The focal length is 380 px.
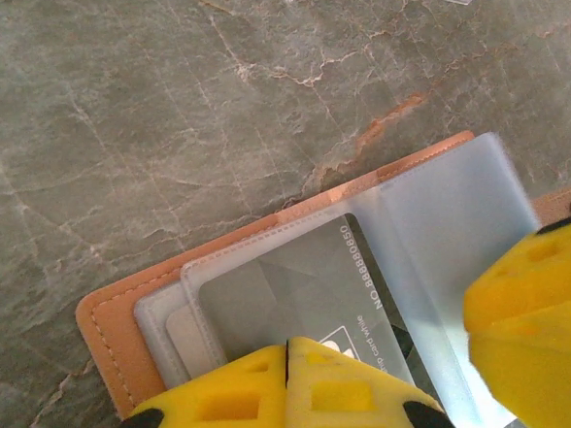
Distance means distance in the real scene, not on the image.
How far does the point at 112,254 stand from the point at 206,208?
0.089 feet

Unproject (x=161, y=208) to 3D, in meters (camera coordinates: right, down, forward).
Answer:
(-0.033, -0.002, 0.101)

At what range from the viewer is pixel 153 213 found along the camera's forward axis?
0.326 ft

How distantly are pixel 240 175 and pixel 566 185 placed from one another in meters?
0.219

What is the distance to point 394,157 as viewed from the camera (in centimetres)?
15.2

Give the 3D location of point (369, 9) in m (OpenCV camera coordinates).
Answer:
(0.036, -0.088, 0.163)

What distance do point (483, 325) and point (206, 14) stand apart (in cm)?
12.7

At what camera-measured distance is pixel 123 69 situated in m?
0.103

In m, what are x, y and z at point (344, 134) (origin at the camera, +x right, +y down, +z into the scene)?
(0.022, -0.029, 0.141)

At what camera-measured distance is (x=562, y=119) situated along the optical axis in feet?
0.806

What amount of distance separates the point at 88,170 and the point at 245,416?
0.221 feet

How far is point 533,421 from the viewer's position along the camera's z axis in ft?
0.283

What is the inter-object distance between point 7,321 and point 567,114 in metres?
0.314

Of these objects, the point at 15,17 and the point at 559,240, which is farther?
the point at 559,240

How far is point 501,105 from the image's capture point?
0.207m

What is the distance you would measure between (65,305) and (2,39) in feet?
0.208

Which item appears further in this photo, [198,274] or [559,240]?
[559,240]

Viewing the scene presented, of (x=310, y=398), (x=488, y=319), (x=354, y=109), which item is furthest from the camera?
(x=354, y=109)

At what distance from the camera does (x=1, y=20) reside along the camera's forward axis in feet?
0.295

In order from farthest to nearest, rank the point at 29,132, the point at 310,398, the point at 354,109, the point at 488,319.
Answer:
the point at 354,109 → the point at 488,319 → the point at 29,132 → the point at 310,398

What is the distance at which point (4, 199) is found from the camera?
83 millimetres

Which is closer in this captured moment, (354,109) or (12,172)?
(12,172)

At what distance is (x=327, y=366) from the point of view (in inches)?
3.00
